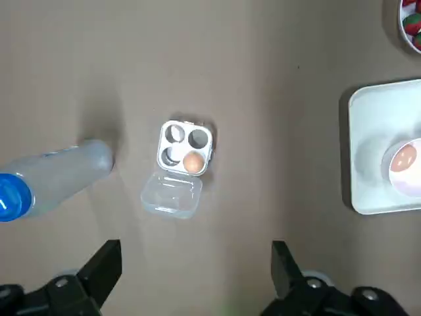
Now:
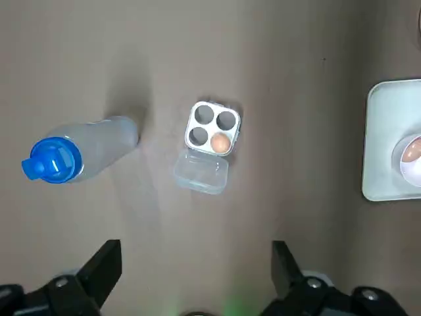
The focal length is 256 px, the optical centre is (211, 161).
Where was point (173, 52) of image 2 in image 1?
[140, 72]
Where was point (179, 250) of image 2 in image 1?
[164, 272]
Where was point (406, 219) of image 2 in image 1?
[403, 232]
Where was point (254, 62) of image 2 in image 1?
[224, 76]
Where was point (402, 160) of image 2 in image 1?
[391, 170]
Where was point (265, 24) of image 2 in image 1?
[232, 36]
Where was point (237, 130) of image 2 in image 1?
[210, 147]
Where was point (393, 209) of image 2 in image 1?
[388, 222]
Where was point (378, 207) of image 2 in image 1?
[371, 221]
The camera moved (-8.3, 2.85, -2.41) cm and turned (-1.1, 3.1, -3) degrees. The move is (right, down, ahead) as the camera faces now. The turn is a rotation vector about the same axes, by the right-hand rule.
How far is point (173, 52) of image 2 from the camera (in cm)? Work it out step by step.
In image 1: (140, 72)
Lens distortion: small
With the camera's turn undone = (140, 72) rotated by (1.1, -3.1, 3) degrees = (129, 61)
Parallax in x = 129 − 173 = -44 px
Pixels from centre = 129 − 211 = -82 px
Depth = (focal length × move right − pixels from centre × move ahead) / parallax = (256 × (-8.3) − (-82) × (-2.41)) / (-44) = (-2124.8 − 197.62) / (-44) = -2322.42 / (-44) = 52.8 cm
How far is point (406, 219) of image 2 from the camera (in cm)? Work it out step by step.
In image 1: (403, 232)
Lens distortion: small
With the camera's turn undone = (403, 232) rotated by (1.1, -3.1, 3) degrees = (378, 233)
Parallax in x = 378 − 406 = -28 px
Pixels from centre = 378 − 211 = 167 px
Depth = (focal length × move right − pixels from centre × move ahead) / parallax = (256 × (-8.3) − 167 × (-2.41)) / (-28) = (-2124.8 − (-402.47)) / (-28) = -1722.33 / (-28) = 61.5 cm
